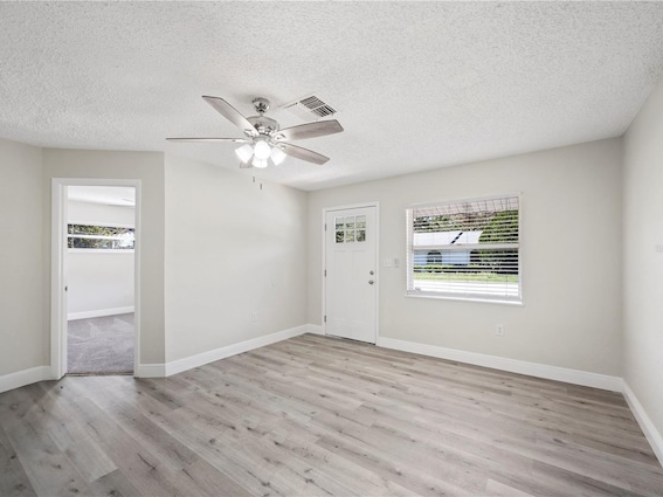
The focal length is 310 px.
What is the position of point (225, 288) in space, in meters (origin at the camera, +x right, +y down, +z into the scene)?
(-1.41, 0.53, 4.05)

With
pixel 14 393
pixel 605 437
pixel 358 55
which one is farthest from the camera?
pixel 14 393

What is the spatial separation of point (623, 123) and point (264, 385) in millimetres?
4087

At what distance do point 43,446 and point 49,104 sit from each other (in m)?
2.49

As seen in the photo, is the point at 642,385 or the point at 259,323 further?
the point at 259,323

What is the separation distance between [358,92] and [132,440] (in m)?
2.96

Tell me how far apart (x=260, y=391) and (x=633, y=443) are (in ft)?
9.56

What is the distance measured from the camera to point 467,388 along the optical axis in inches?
122

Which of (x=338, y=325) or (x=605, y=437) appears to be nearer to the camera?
(x=605, y=437)

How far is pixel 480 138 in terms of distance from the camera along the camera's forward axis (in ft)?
10.1

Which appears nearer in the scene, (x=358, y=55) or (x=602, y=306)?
(x=358, y=55)

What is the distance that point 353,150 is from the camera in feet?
11.0

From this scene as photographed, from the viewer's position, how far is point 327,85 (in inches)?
82.4

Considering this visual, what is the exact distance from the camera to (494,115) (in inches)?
101

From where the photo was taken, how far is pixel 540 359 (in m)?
3.41

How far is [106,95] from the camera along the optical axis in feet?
7.19

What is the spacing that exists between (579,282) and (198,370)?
4.23m

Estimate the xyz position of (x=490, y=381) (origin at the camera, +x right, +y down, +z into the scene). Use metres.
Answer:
(1.65, 1.39, 3.28)

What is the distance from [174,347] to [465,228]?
12.3ft

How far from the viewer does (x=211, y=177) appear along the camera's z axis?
387 cm

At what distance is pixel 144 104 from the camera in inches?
91.7

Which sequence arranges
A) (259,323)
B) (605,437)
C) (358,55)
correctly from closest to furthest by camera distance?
1. (358,55)
2. (605,437)
3. (259,323)

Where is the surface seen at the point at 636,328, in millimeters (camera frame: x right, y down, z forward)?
(2492, 651, 2603)
